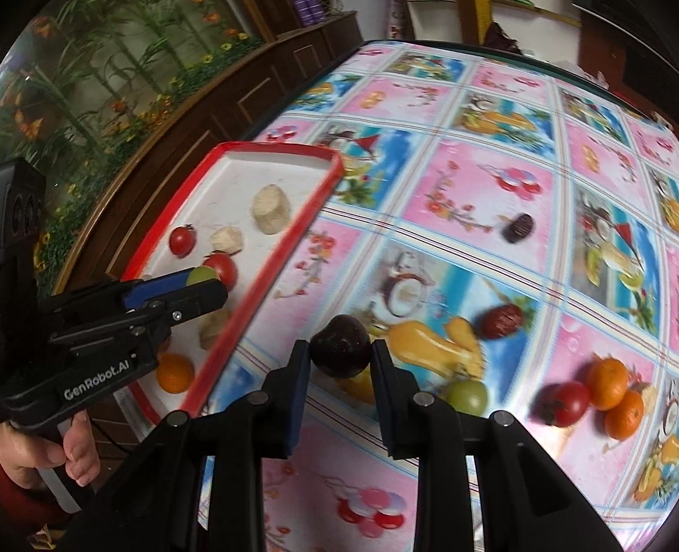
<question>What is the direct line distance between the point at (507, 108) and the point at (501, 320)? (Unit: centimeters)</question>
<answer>28.9</answer>
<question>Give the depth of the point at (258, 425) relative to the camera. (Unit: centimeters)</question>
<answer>6.7</answer>
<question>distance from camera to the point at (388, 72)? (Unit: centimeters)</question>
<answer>33.9</answer>
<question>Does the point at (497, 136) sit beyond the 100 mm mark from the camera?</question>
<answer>Yes</answer>
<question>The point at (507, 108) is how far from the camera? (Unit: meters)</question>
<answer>0.245</answer>
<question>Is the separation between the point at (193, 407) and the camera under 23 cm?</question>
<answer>Yes</answer>
